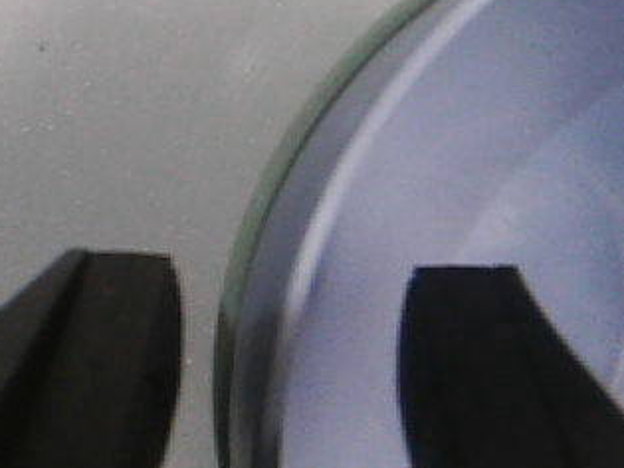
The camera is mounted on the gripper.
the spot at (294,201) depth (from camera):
5 in
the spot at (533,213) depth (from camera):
7 in
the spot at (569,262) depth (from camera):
7 in
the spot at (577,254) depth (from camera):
7 in
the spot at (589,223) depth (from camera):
7 in
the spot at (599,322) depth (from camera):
7 in
